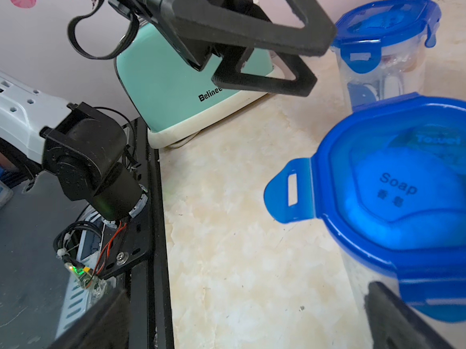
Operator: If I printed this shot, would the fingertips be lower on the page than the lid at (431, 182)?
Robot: Yes.
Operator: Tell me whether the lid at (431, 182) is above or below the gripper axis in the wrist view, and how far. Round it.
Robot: About 0.03 m up.
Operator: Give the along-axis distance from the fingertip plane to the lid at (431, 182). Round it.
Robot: Roughly 0.03 m ahead of the tips.
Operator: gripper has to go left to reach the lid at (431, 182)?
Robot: No.
